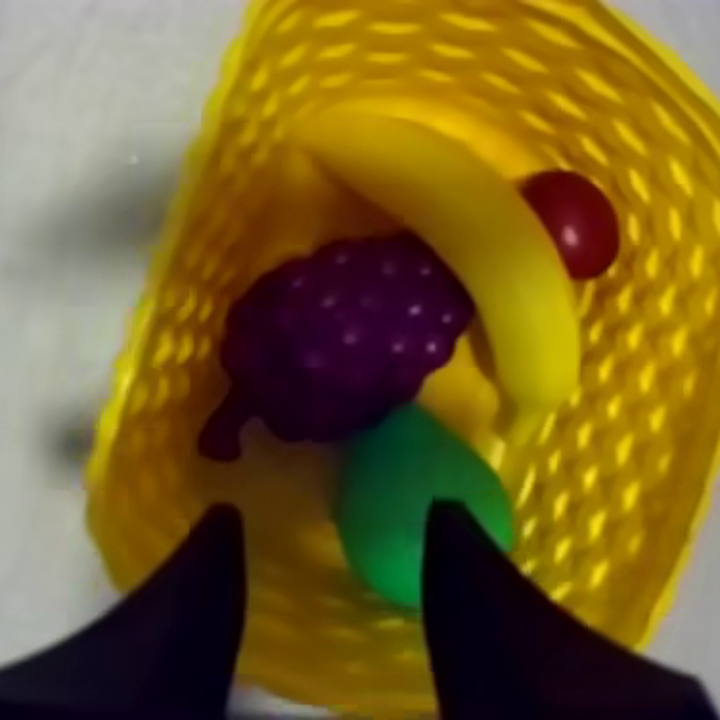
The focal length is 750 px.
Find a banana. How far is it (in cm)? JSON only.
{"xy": [475, 240], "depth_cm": 24.5}
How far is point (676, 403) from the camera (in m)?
0.240
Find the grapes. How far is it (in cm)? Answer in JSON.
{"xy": [341, 334], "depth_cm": 24.1}
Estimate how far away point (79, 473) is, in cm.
27.4
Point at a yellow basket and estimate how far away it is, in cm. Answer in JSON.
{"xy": [705, 345], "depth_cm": 23.4}
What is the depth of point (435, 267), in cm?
24.8
